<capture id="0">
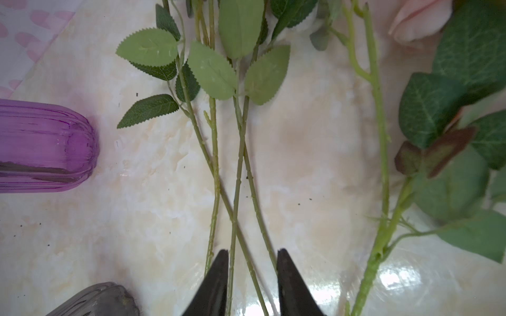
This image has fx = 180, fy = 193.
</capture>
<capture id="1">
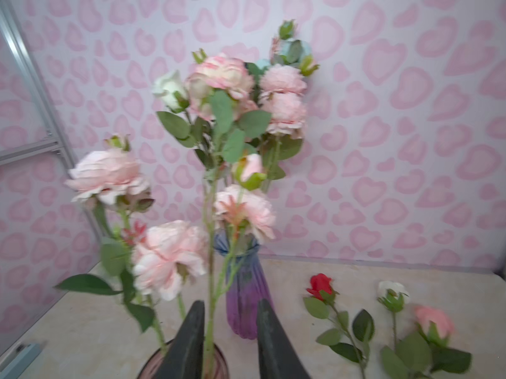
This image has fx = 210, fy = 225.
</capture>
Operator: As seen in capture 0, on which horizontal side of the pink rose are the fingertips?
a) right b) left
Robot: b)
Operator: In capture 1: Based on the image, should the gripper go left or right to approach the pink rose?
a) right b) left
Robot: b)
